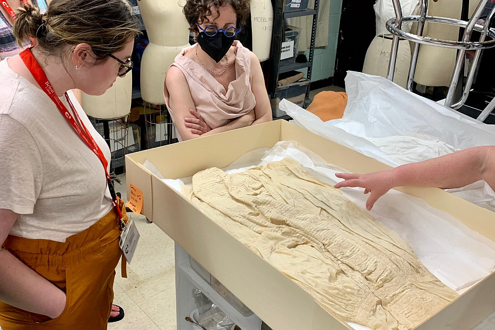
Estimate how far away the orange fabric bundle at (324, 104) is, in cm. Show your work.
Opposite edges: (308, 106), (346, 106)
Real size ≈ 23.8 cm
Apparent size = 346 − 308 = 38 px
Focal length ≈ 430 px
Distance from the camera = focal length × real size ÷ apparent size = 430 × 23.8 ÷ 38 = 269.3 cm
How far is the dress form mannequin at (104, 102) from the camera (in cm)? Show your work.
Opposite edges: (81, 95), (131, 95)
Real size ≈ 30.9 cm
Apparent size = 131 − 81 = 50 px
Distance from the camera = focal length × real size ÷ apparent size = 430 × 30.9 ÷ 50 = 265.7 cm
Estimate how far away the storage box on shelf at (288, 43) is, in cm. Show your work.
Opposite edges: (291, 26), (287, 60)
Real size ≈ 29.8 cm
Apparent size = √((291 − 287)² + (60 − 26)²) = 34 px
Distance from the camera = focal length × real size ÷ apparent size = 430 × 29.8 ÷ 34 = 376.9 cm
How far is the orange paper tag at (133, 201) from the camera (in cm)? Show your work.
Opposite edges: (130, 183), (138, 215)
Real size ≈ 10.0 cm
Apparent size = √((138 − 130)² + (215 − 183)²) = 33 px
Distance from the camera = focal length × real size ÷ apparent size = 430 × 10.0 ÷ 33 = 130.3 cm
